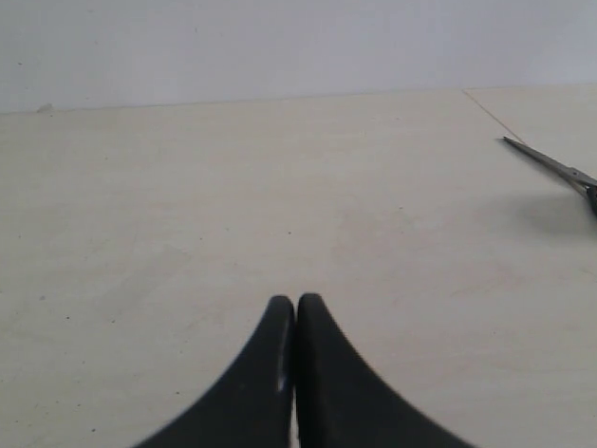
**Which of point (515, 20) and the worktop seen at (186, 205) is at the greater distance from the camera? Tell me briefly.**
Point (515, 20) is more distant.

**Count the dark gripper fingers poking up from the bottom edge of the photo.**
Two

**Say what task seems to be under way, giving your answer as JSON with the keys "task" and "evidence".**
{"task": "unclear", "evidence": "the gripper is over a mostly bare surface and isn't visibly holding or touching anything"}

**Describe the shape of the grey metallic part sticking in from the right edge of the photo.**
Long, thin and tapering to a point

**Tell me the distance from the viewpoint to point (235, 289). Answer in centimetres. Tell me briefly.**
Depth: 37.7 cm.

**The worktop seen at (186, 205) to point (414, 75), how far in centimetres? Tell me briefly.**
About 41.4 cm apart.

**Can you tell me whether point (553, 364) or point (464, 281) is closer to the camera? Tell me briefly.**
That's point (553, 364).

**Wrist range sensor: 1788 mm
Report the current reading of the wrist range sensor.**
1788 mm

